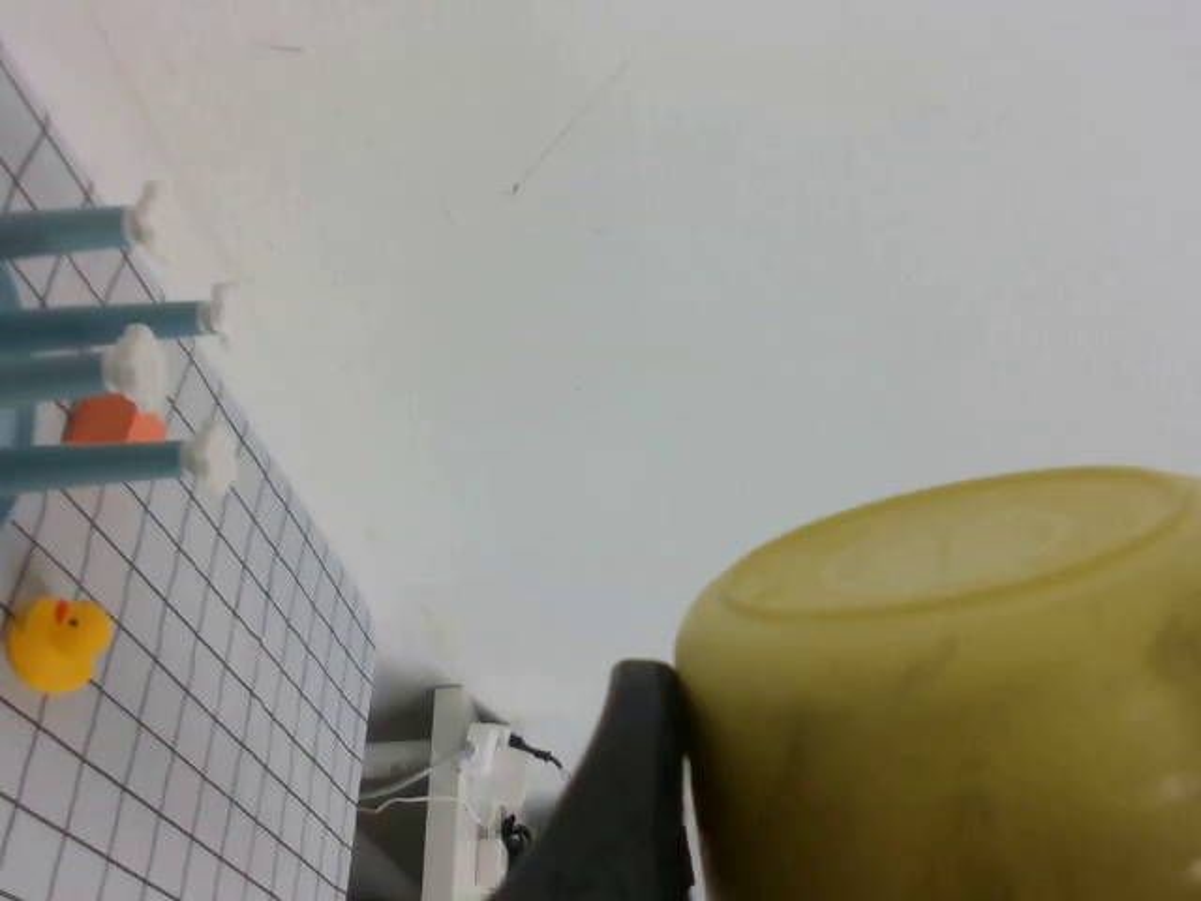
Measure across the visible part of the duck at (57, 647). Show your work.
True size ≈ 5.1 cm
Opposite edges: (53, 693), (62, 600)
Size in the image = √((62 - 53)² + (693 - 600)²) = 93 px
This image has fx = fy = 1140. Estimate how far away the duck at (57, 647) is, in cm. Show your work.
Distance from the camera = focal length · true size / size in the image = 1140 · 5.1 / 93 = 62.5 cm
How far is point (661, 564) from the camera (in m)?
1.048
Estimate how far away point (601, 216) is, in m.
0.715
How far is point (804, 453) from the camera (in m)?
0.901
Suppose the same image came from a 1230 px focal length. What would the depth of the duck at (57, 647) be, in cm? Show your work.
Distance from the camera = focal length · true size / size in the image = 1230 · 5.1 / 93 = 67.5 cm
